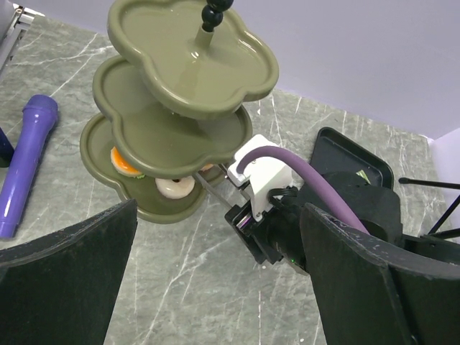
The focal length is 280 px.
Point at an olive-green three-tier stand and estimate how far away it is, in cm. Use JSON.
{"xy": [169, 96], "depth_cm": 27.7}
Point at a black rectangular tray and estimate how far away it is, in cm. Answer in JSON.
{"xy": [336, 154], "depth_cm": 71.8}
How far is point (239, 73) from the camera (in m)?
0.342
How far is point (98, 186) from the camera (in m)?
0.479
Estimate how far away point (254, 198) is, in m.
0.274
